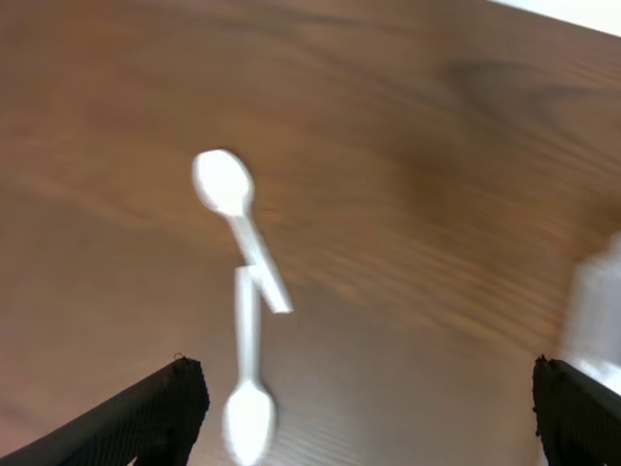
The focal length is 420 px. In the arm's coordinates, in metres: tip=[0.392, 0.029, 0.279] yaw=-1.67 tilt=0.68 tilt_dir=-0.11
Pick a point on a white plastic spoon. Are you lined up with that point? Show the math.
White plastic spoon: at (223, 179)
Going straight down, the gripper lands at: (361, 344)
Error right in the image: about -0.137 m
Error up in the image: about 0.156 m
Image right, in the arm's axes = (cos(yaw), sin(yaw)) = (cos(-1.67), sin(-1.67)) = (-0.099, -0.995)
Image up, in the arm's axes = (-sin(yaw), cos(yaw)) = (0.995, -0.099)
Move = error right * image right + error up * image up = -0.137 * (-0.099, -0.995) + 0.156 * (0.995, -0.099) = (0.169, 0.121) m
Target = tip + move = (0.392, 0.029) + (0.169, 0.121) = (0.561, 0.150) m
Distance to move = sqrt(0.169^2 + 0.121^2) = 0.208 m
Lined up (within 0.02 m)? 0.208 >= 0.02, so no
